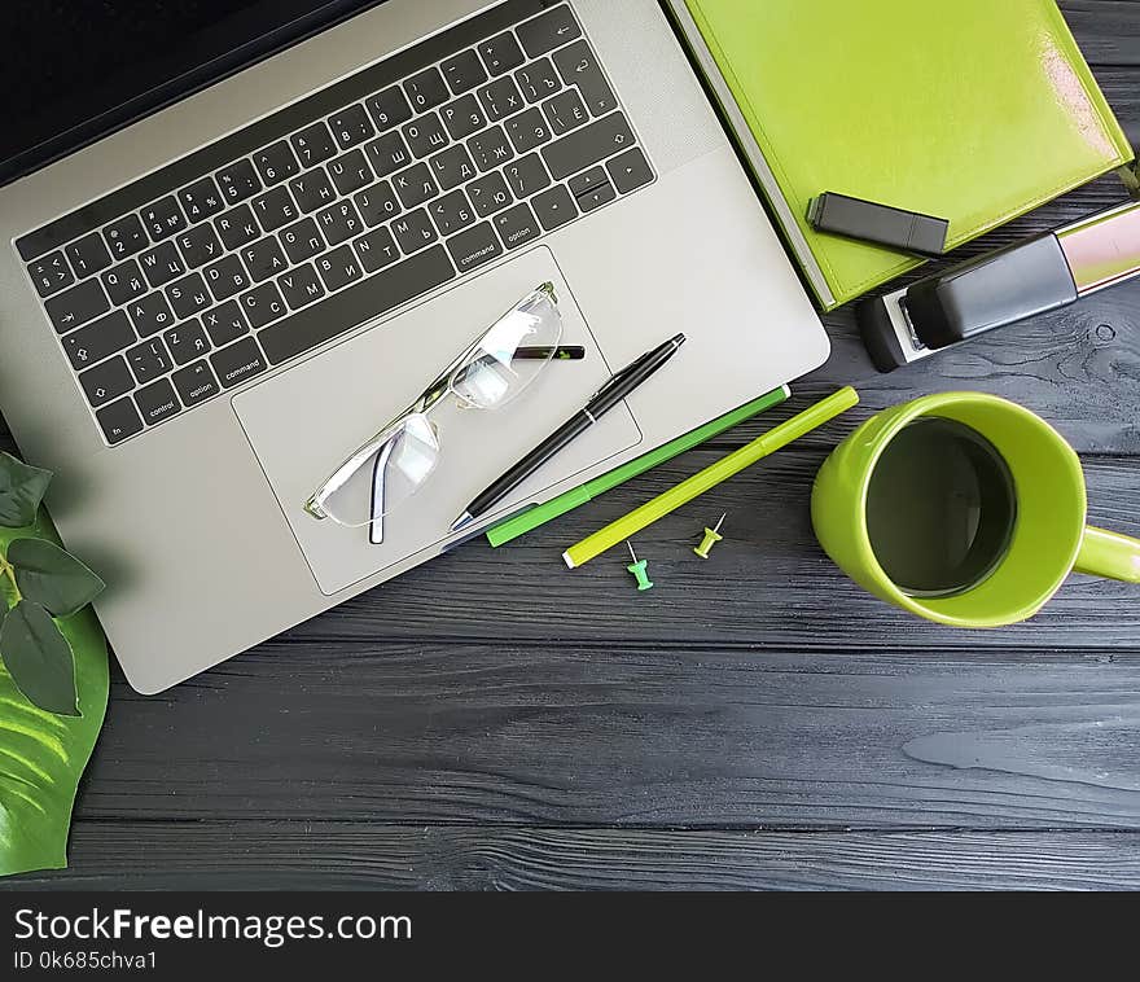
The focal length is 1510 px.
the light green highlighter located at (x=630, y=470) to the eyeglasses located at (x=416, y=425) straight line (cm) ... 10
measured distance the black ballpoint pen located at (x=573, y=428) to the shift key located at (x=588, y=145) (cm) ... 13
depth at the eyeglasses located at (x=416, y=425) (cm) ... 67
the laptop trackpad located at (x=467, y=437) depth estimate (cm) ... 67
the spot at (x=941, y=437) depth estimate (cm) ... 67
